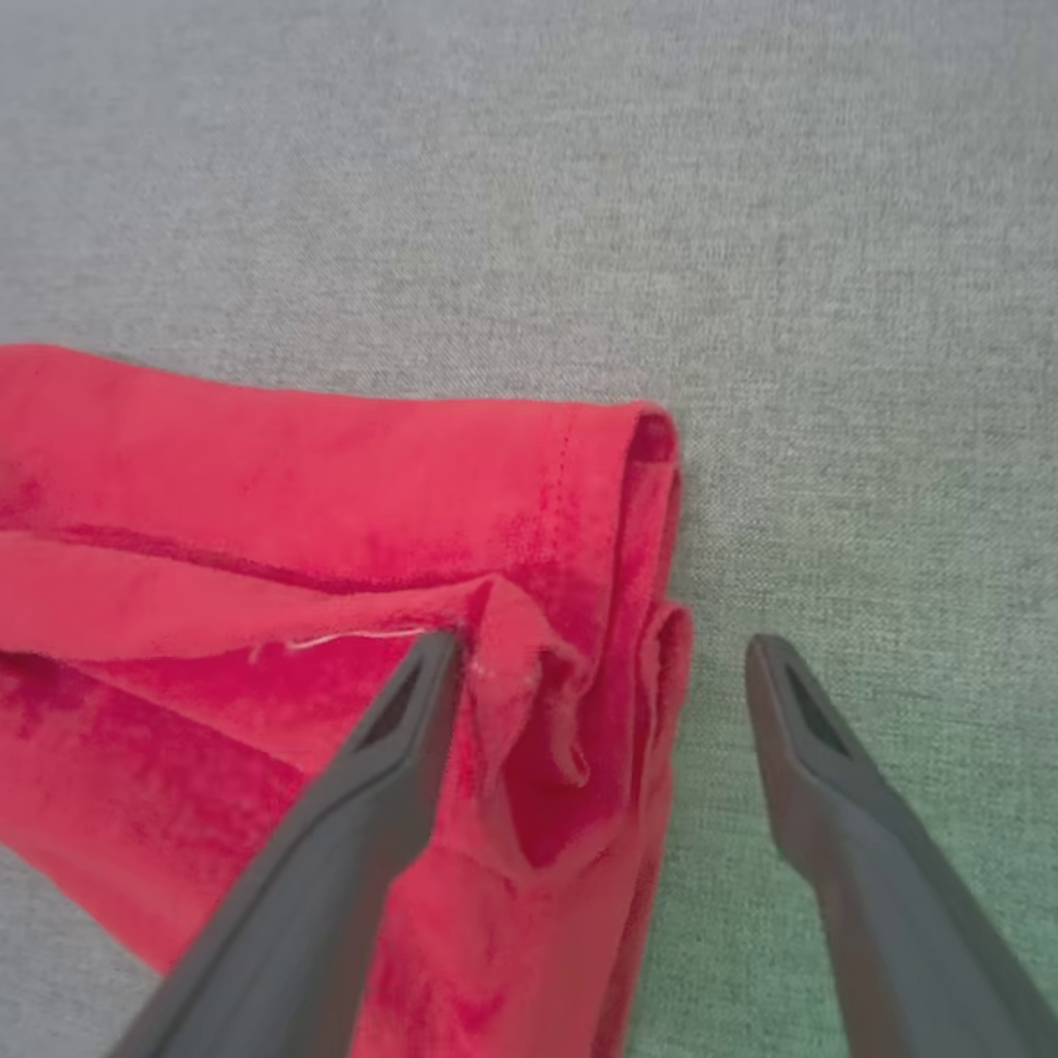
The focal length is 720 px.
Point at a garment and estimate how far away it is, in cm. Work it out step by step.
Location: (56, 578)
Edge pixels: (130, 947), (186, 378)
Apparent size = √((186 - 130)² + (947 - 378)²) = 572 px
Physical size ≈ 11.7 cm
Distance = focal length × physical size / apparent size = 720 × 11.7 / 572 = 14.7 cm
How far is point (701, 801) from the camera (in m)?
0.126
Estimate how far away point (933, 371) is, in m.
0.137
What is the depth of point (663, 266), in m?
0.158
